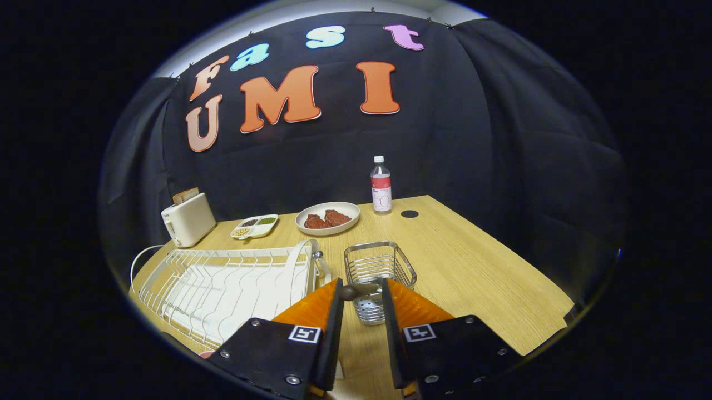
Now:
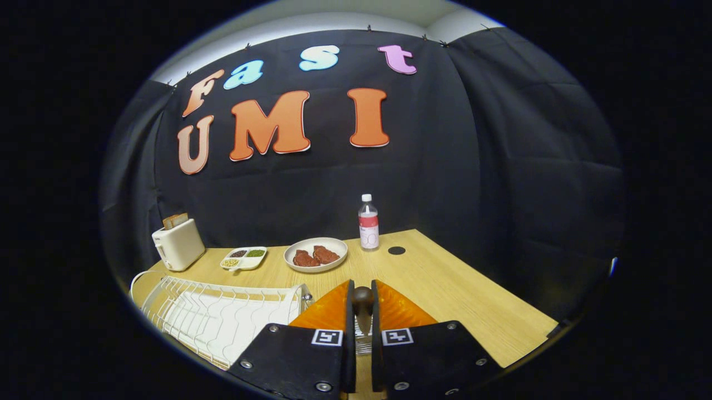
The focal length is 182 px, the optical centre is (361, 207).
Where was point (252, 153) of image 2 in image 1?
[263, 124]
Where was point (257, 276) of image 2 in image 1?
[268, 242]
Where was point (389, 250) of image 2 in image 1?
[402, 213]
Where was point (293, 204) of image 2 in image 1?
[305, 171]
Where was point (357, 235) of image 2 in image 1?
[369, 199]
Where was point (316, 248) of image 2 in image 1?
[328, 212]
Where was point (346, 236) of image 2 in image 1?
[359, 201]
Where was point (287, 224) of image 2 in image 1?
[299, 192]
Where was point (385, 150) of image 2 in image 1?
[396, 117]
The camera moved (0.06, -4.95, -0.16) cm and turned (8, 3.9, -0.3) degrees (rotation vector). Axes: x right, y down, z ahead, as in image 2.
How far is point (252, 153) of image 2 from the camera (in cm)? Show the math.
Same point in image 1: (263, 124)
Lens distortion: too large to triangulate
Depth ≈ 56.3 cm
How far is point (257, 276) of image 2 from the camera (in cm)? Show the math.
Same point in image 1: (268, 242)
Lens distortion: too large to triangulate
Depth ≈ 38.8 cm
